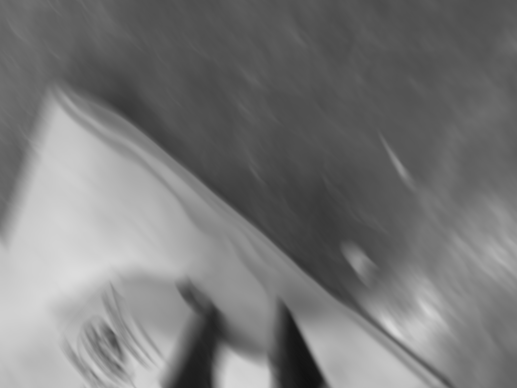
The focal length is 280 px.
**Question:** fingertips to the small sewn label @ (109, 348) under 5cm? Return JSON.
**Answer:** {"value": false}

